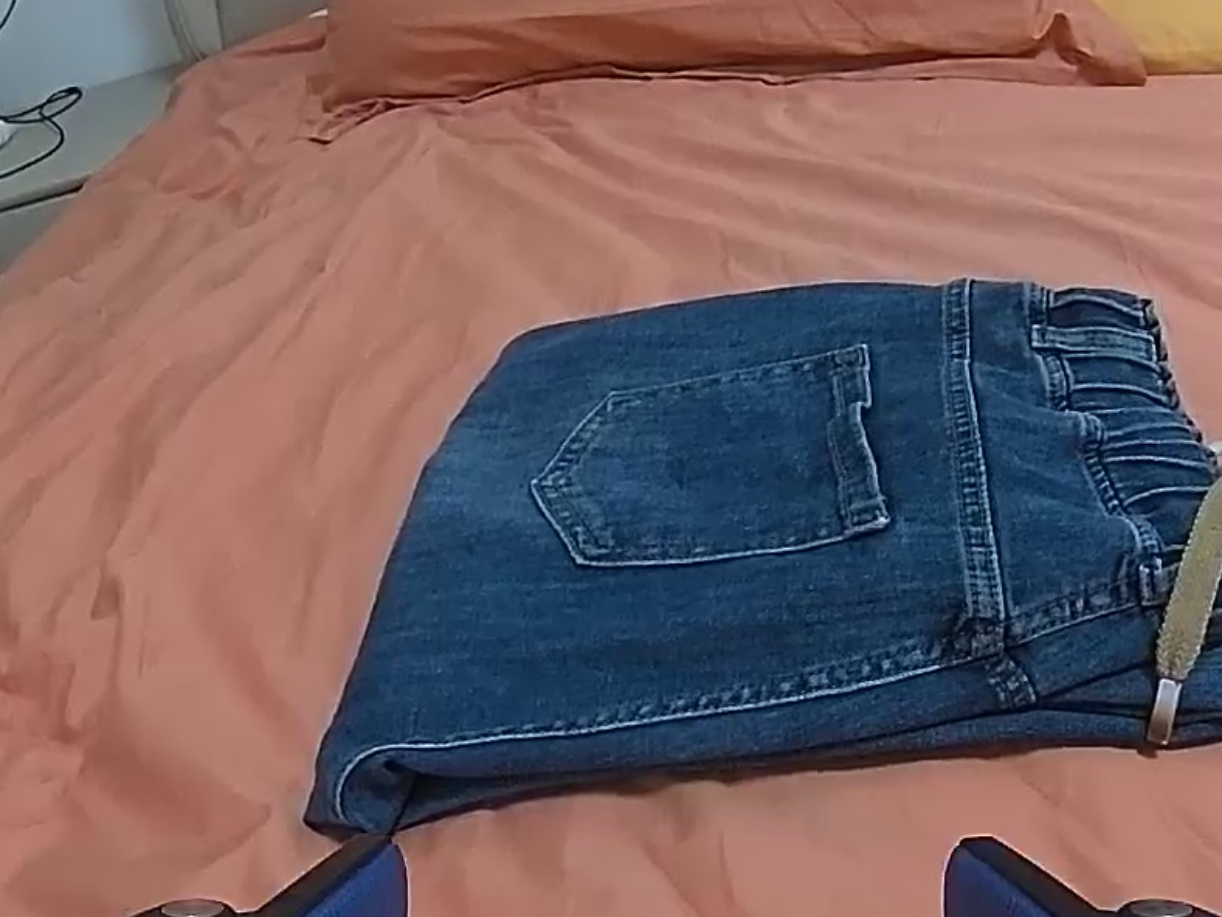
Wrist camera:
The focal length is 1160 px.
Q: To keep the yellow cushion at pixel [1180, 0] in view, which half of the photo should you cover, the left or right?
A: Left.
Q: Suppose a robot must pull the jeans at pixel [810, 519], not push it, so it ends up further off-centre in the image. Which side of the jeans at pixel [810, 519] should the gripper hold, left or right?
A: Right.
